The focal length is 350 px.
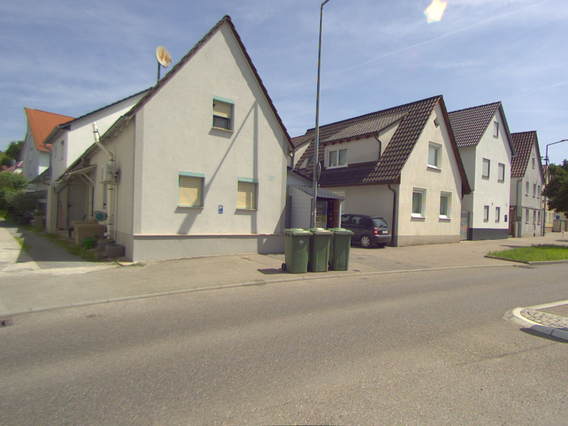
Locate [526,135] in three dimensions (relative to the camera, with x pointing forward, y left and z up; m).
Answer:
(28.94, -20.98, 6.43)

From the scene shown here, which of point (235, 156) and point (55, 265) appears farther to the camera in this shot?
point (235, 156)

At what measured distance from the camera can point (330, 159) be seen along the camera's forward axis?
20830 mm

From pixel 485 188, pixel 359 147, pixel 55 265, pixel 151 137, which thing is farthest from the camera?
pixel 485 188

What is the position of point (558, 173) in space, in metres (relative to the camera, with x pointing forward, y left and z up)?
(17.80, -14.70, 2.04)

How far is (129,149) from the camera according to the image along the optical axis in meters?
9.76

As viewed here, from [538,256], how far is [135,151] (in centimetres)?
1342

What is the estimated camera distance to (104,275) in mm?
7466

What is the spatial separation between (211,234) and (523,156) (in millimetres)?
28417

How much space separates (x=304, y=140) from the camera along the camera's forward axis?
2459 centimetres

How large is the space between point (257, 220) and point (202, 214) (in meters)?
1.94

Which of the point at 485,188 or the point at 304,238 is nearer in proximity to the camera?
the point at 304,238

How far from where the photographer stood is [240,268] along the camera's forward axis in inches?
337

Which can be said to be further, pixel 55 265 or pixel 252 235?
pixel 252 235

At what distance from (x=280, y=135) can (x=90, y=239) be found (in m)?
7.16

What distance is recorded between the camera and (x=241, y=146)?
1138cm

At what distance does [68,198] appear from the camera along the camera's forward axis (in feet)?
54.9

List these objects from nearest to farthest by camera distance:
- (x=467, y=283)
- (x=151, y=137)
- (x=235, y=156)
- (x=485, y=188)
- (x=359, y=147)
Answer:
(x=467, y=283) → (x=151, y=137) → (x=235, y=156) → (x=359, y=147) → (x=485, y=188)

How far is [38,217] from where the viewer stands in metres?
18.5

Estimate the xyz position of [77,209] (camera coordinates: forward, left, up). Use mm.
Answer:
(16920, 9535, 140)

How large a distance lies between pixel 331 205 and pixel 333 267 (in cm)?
421

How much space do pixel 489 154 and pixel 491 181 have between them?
1.84 m

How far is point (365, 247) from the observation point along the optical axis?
13.9 m
